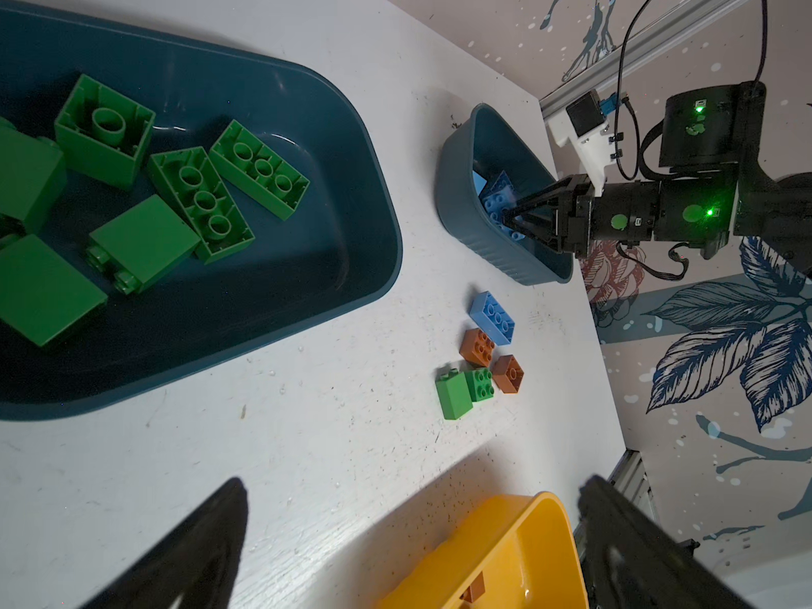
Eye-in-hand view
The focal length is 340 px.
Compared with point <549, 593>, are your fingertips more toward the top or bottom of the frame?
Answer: The fingertips are closer to the top edge than point <549, 593>.
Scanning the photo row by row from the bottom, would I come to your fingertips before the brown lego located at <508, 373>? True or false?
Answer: True.
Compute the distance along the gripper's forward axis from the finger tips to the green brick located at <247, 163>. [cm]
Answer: Around 19.9 centimetres forward.
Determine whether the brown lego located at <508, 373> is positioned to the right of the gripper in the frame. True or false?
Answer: true
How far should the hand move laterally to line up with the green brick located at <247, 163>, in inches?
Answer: Close to 4.5 inches left.
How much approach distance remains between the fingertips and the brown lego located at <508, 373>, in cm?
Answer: That'd be 27.1 centimetres.
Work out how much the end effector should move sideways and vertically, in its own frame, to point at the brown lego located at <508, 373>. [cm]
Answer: You'd move 12.0 centimetres right and 17.7 centimetres down.
